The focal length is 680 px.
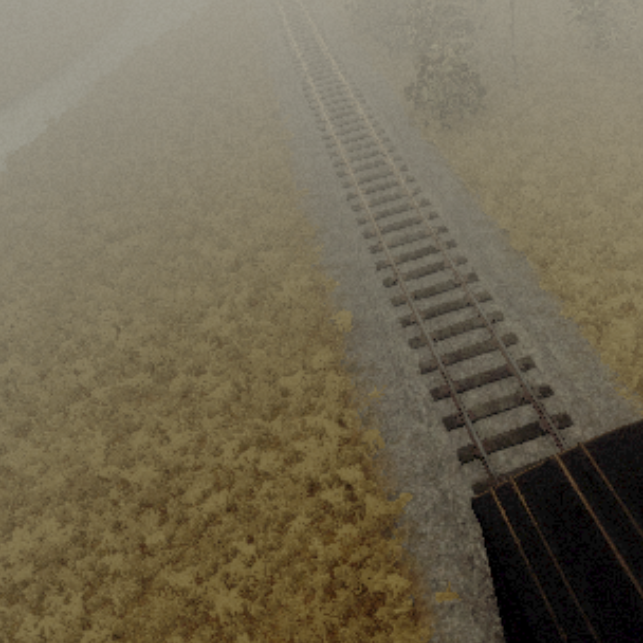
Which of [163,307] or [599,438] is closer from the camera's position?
[599,438]

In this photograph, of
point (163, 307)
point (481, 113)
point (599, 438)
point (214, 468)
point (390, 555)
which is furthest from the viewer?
point (481, 113)

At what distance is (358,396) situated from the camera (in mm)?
16352

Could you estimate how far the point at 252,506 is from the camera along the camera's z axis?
15.1 metres

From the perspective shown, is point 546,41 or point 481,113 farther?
point 546,41

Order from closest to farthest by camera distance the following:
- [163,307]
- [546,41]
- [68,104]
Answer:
[163,307]
[546,41]
[68,104]

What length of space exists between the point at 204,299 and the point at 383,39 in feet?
70.5

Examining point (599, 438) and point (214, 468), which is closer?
point (599, 438)

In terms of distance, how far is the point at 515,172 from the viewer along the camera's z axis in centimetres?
2329

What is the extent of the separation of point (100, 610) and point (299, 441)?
16.4ft

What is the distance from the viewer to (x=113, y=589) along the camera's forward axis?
46.9 ft

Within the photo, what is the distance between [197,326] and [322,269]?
410cm

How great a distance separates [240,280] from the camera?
73.5ft

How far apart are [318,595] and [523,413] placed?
5511 millimetres

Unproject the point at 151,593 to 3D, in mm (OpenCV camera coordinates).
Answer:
(-3237, 5411, 14231)

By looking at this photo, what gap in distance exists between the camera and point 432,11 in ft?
100

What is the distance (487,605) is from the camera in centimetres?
1112

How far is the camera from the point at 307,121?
31.2m

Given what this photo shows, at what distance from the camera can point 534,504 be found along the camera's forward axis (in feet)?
21.8

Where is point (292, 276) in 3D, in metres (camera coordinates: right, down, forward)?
(-0.73, -1.39, 21.58)

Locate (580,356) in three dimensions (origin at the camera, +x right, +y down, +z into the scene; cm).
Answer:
(611, 83, 1508)

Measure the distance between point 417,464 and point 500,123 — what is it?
17251mm
